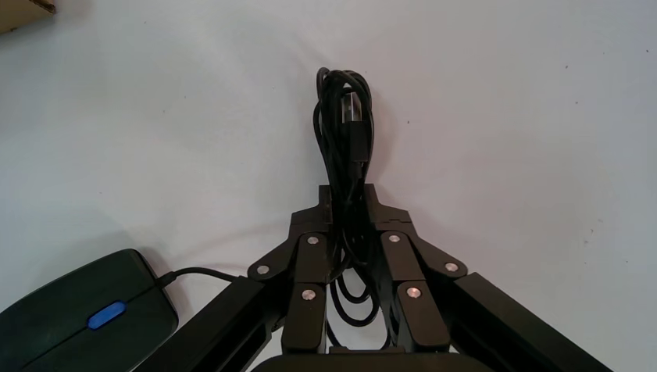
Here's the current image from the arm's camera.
### Please tell me the depth of point (x=15, y=46) as seen from the camera.
20.3 cm

### Which one is more distant from the lens: point (x=48, y=291) or point (x=523, y=315)?
point (x=48, y=291)

### Which has the lower depth value, point (x=115, y=305) or point (x=419, y=278)?
point (x=419, y=278)

### I want to know how far point (x=414, y=298) is from the camera.
9.0 cm

### What is the distance between point (x=315, y=312) and point (x=48, y=291), measured point to point?
17.1 cm

